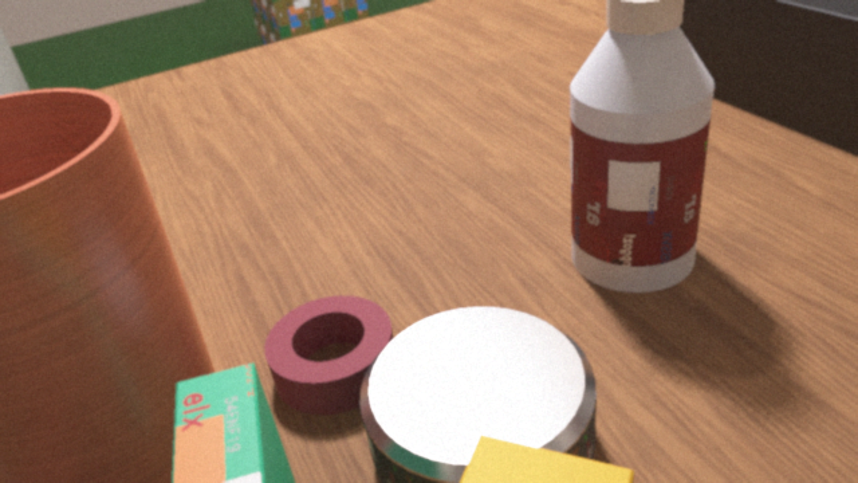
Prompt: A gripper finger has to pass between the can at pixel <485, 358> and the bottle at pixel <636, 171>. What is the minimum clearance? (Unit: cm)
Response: 6.5

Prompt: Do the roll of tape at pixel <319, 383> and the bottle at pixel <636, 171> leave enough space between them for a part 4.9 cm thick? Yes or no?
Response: yes

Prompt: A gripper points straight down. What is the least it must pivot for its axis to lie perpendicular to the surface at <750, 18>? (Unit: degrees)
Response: 90

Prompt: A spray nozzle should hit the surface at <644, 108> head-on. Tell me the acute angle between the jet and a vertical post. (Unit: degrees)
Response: 59

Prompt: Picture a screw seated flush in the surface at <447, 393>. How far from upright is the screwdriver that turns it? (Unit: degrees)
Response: 0

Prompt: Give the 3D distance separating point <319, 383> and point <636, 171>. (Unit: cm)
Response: 15.8

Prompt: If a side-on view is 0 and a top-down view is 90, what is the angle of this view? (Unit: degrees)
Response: 34

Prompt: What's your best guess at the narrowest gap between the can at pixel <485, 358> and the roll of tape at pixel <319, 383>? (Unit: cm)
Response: 0.8

